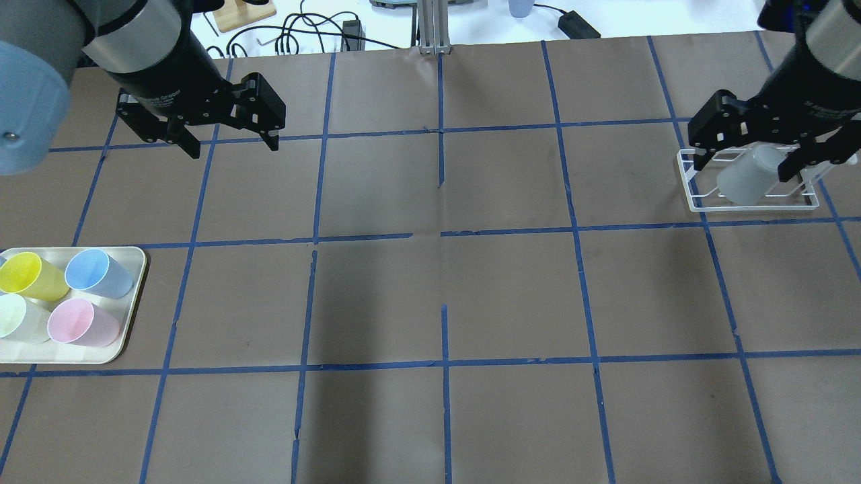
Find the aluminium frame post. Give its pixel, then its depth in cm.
(433, 15), 97.1 cm
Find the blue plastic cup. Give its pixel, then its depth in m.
(91, 270), 0.849 m
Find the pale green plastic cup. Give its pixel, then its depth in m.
(22, 319), 0.779 m
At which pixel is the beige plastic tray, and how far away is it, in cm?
(12, 351), 83.0 cm
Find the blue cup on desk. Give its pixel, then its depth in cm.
(520, 9), 118.5 cm
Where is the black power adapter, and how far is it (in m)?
(574, 26), 1.155 m
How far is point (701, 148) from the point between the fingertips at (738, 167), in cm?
6.5
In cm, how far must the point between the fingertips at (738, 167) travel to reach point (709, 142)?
7.2
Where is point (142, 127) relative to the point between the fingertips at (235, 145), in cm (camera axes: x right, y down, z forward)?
-6.6, -0.5, -6.7
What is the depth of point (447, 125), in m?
0.99
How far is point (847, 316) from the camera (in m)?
0.78
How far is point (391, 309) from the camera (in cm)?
82.7
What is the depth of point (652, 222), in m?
0.87
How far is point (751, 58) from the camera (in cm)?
101.2
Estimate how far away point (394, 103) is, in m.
1.02
